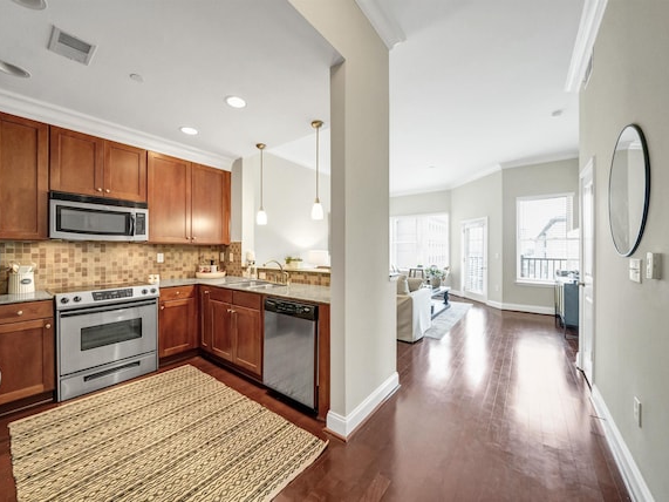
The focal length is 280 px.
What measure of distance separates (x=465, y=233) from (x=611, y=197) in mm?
5372

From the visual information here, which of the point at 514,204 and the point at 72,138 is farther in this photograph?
the point at 514,204

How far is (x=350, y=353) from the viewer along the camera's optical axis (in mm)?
1936

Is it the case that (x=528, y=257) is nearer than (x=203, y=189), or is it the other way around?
(x=203, y=189)

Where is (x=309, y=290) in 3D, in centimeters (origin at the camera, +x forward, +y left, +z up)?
(274, 24, -38)

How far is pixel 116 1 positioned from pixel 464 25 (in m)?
2.32

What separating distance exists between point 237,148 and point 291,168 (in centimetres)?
186

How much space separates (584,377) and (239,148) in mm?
4544

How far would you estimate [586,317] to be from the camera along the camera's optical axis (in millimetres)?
2808

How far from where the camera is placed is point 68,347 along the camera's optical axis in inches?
93.5

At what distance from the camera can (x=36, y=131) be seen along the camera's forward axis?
8.19 feet

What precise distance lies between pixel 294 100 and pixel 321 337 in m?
2.04

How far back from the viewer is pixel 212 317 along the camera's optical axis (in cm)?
313

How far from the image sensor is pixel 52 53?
1.89 m

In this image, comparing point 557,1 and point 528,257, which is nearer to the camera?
point 557,1

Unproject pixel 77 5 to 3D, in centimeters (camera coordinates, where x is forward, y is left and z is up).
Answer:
(152, 140, 134)

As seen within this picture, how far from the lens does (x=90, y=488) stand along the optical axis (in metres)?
1.49

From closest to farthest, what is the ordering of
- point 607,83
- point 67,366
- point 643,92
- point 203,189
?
point 643,92
point 607,83
point 67,366
point 203,189

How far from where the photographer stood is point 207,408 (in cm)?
223

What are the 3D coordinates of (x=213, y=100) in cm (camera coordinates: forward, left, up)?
(251, 108, 135)

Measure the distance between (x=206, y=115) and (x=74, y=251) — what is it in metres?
2.01

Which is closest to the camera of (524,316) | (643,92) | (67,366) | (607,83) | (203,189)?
(643,92)

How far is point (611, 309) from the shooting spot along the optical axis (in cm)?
197
